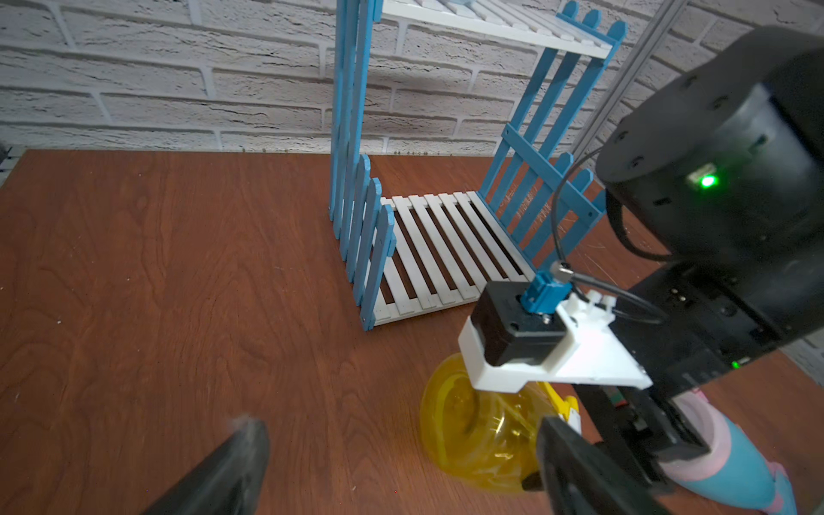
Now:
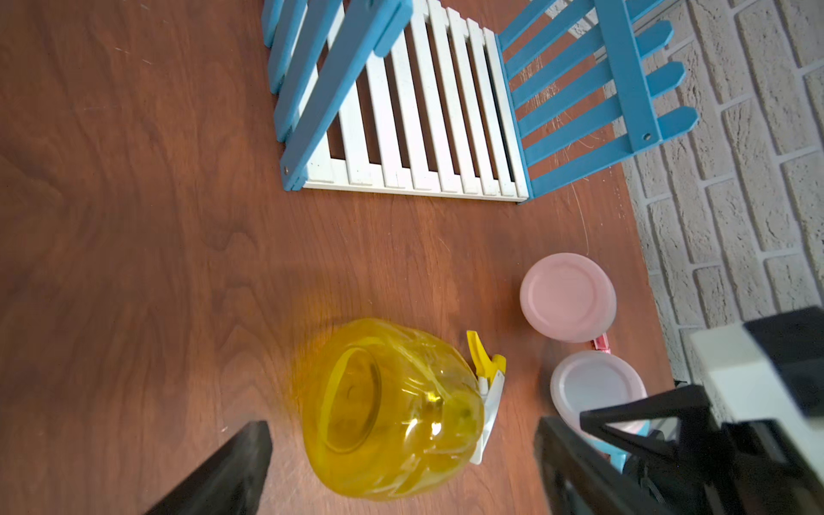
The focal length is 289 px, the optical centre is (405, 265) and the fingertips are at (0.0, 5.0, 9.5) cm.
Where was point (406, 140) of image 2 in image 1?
[430, 278]
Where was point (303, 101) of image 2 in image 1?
[365, 279]
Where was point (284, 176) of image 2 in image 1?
[363, 323]
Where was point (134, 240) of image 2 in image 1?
[297, 378]
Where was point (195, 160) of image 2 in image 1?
[319, 329]
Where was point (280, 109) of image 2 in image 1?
[355, 288]
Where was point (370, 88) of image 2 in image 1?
[401, 258]
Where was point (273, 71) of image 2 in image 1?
[349, 271]
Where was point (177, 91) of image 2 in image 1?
[307, 299]
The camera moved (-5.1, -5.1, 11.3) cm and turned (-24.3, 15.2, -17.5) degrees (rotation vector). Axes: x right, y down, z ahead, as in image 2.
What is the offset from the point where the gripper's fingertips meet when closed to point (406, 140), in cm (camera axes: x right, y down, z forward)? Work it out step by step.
In image 1: (430, 278)
Lens distortion: small
Without the rotation = (430, 278) rotated by (24.3, -15.2, 17.5) degrees = (366, 146)
Shift in x = 366 - 406 = -40 px
Pixels from centre = 366 - 405 = -39 px
Depth = (focal length · move right - pixels from centre · move ahead) / shift = (289 · (-5.1) - (-39) · 11.3) / (-40) = (-1473.9 - (-440.7)) / (-40) = -1033.2 / (-40) = 25.8 cm
Right of the camera ≈ 0.1 cm
Down from the camera ≈ -10.4 cm
Offset = (right, down, depth) - fingertips = (0.1, -10.4, 25.8) - (0.0, 5.0, 9.5) = (0.1, -15.4, 16.3) cm
Between the fingers? no
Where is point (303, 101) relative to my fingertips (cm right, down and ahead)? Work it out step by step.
In image 1: (365, 279)
Lens distortion: small, but non-square pixels can throw off triangulation
Estimated depth ≈ 20.2 cm
Right of the camera ≈ -7.1 cm
Down from the camera ≈ -10.7 cm
Offset = (right, down, depth) - fingertips = (-7.1, -10.7, 20.2) - (0.0, 5.0, 9.5) = (-7.1, -15.7, 10.7) cm
Between the fingers? no
